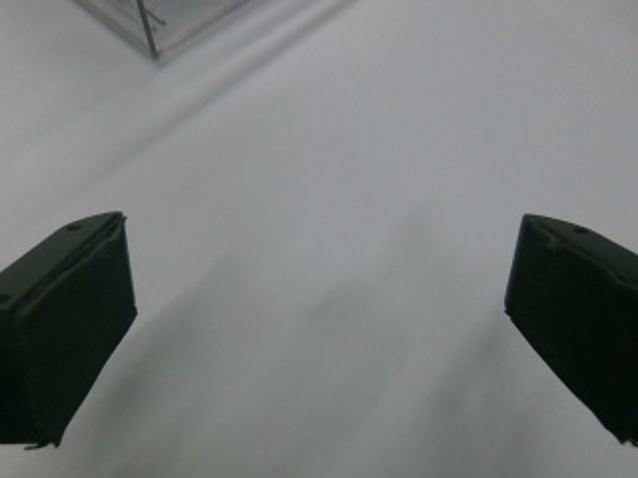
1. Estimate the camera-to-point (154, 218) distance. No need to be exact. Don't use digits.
Thirteen centimetres.
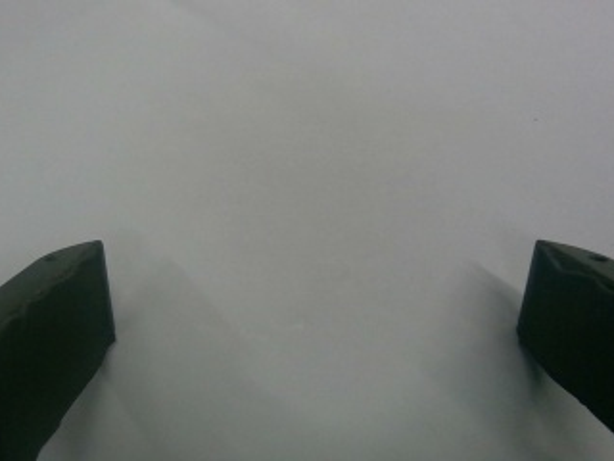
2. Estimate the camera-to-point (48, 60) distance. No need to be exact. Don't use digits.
Thirteen centimetres.
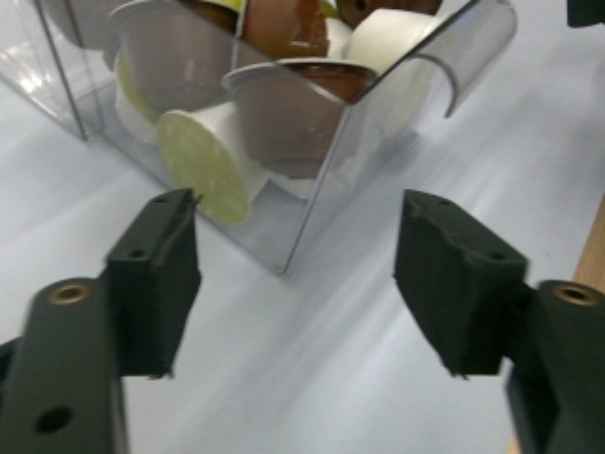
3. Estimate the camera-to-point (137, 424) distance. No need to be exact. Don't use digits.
Fourteen centimetres.
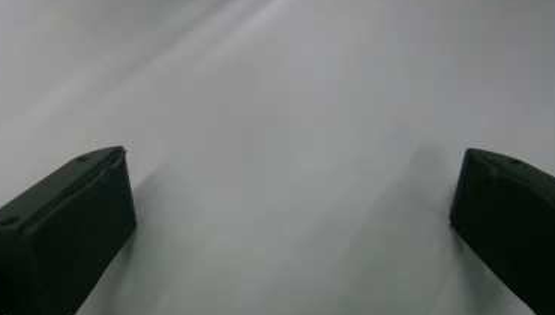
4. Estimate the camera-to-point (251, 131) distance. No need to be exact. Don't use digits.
Eleven centimetres.
